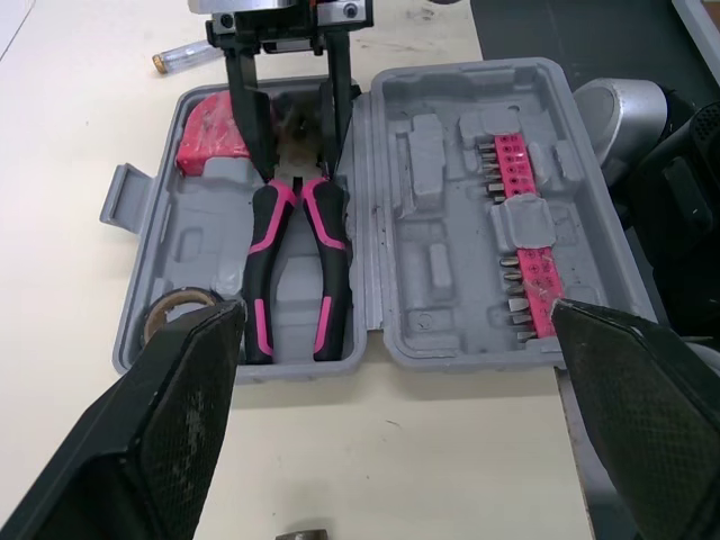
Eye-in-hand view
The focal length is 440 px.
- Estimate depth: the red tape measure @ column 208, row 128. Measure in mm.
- 272 millimetres or so.
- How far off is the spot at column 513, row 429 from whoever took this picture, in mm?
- 200 millimetres or so.
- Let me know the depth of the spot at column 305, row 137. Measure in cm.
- That's 27.1 centimetres.
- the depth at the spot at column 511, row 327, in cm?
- Roughly 21.0 centimetres from the viewpoint.
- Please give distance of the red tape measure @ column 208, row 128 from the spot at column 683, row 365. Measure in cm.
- Roughly 27.3 centimetres.
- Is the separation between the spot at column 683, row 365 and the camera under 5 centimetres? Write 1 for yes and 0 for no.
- 0
